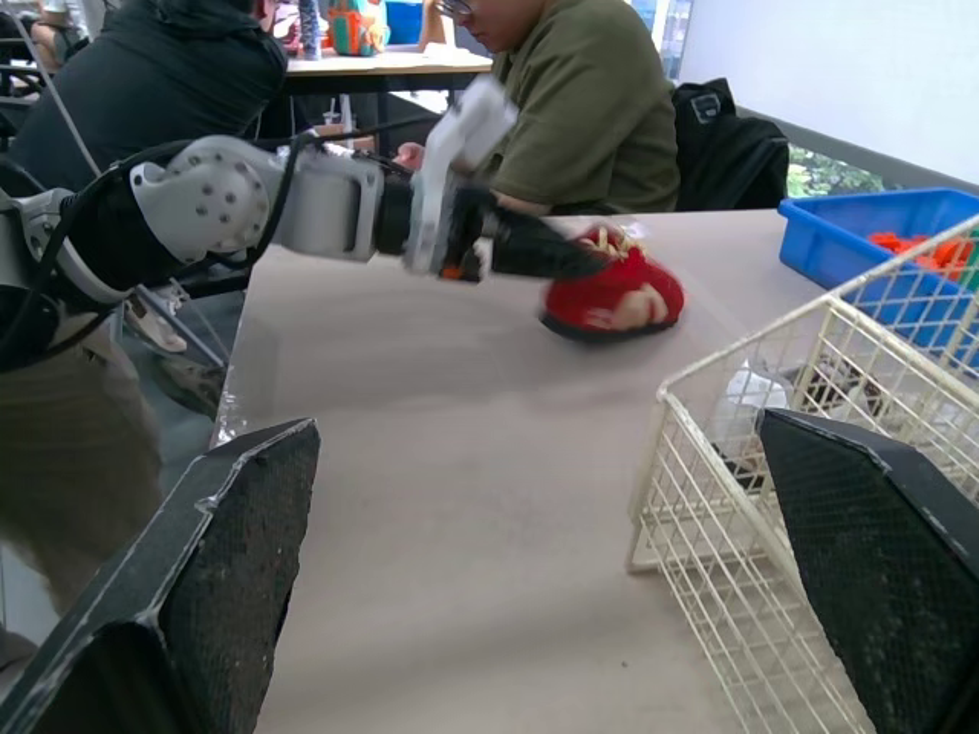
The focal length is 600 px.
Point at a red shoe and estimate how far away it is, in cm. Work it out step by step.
Location: (634, 298)
Endpoints: (590, 341), (644, 254)
Span in the image = sqrt((644 - 590)^2 + (341 - 254)^2) = 102 px
Physical span ≈ 7.4 cm
Depth = focal length * physical span / span in the image = 600 * 7.4 / 102 = 43.5 cm
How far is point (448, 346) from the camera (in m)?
0.442
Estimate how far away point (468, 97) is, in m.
0.330
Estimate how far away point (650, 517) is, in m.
0.295
